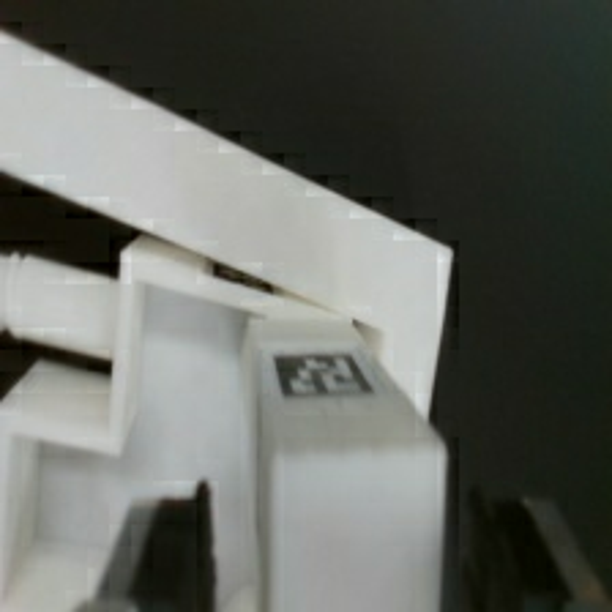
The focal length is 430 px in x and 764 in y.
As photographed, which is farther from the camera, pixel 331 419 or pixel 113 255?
pixel 113 255

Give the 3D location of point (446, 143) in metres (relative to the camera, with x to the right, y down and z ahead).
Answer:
(0.053, -0.035, 0.169)

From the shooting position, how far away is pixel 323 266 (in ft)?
0.45

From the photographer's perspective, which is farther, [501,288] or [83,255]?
[501,288]

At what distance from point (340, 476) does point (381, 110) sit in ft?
0.34

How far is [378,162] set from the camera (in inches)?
6.48

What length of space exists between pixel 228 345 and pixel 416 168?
82 millimetres

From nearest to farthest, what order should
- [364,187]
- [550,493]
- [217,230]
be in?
1. [217,230]
2. [364,187]
3. [550,493]

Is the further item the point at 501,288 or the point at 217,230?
the point at 501,288

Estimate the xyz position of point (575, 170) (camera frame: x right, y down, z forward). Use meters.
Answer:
(0.110, -0.031, 0.181)

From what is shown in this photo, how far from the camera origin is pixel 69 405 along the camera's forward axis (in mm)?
131

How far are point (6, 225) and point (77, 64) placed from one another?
3.8 cm

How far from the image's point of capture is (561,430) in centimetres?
19.2

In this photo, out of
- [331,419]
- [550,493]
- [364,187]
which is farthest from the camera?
[550,493]

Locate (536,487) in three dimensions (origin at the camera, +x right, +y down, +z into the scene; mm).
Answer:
(100, 47, 192)

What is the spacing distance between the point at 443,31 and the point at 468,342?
0.07 m

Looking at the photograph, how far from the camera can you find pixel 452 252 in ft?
0.57

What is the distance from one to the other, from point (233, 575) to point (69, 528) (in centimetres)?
5.9

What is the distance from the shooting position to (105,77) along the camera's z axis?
14.4 centimetres

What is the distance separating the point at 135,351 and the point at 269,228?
0.161 feet

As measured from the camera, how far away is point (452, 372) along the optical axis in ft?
0.59

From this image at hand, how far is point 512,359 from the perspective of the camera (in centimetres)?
18.4

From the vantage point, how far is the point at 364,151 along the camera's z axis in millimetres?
163
